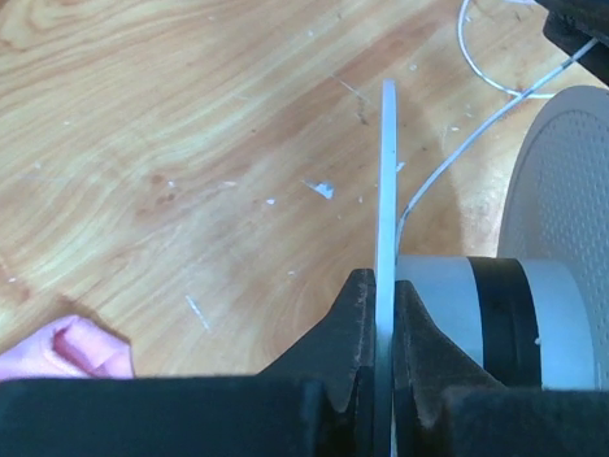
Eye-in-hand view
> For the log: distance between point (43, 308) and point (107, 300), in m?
0.031 m
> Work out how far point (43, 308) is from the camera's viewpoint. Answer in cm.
30.9 cm
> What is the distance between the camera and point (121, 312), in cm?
31.1 cm
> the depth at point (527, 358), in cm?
15.4 cm
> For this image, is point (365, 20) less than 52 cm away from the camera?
yep
